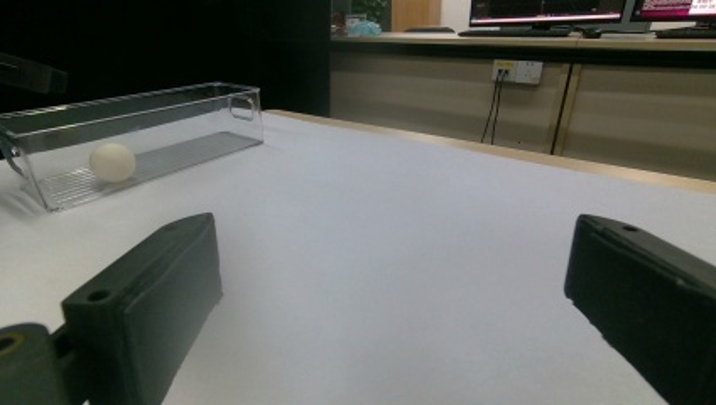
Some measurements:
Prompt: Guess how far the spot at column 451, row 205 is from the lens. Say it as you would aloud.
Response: Three hundred twenty-eight millimetres.

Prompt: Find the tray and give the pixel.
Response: column 134, row 97

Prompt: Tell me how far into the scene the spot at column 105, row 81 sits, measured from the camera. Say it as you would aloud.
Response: Eight hundred sixty-five millimetres.

